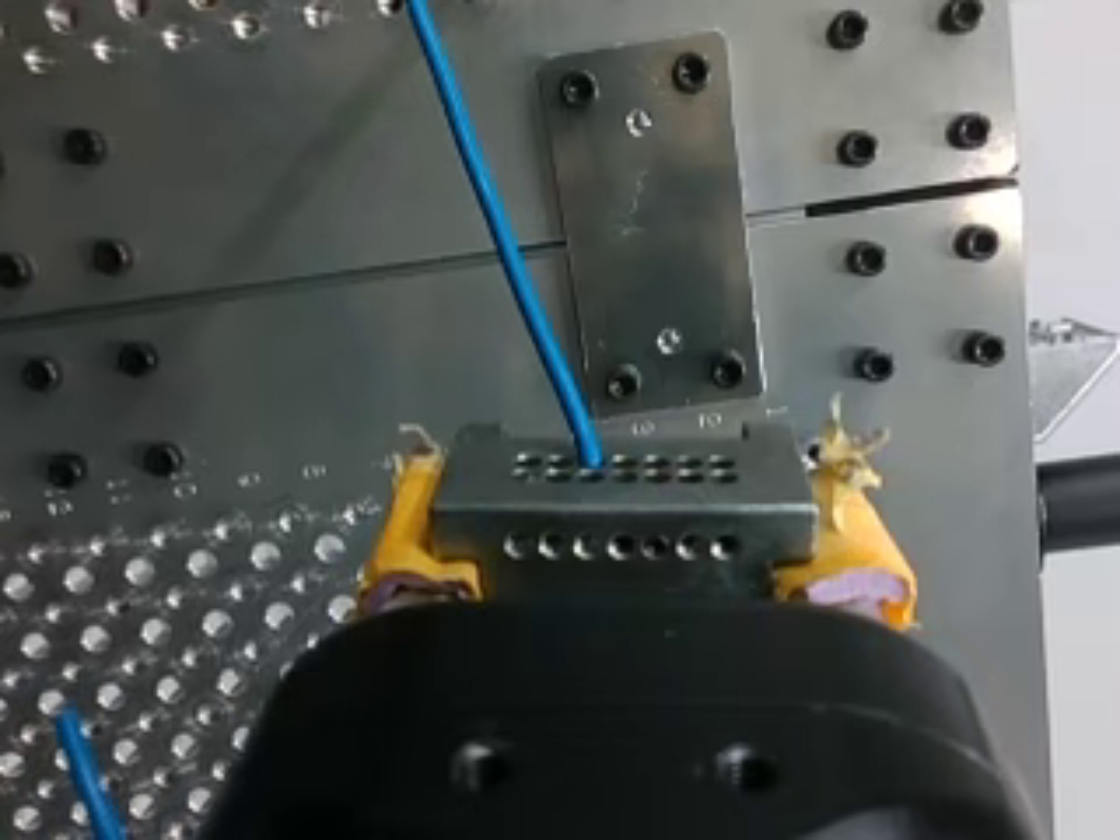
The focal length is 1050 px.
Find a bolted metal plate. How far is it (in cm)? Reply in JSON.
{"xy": [642, 131], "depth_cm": 28.7}
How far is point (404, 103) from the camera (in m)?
0.292
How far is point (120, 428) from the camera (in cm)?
31.8
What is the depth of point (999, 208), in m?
0.294
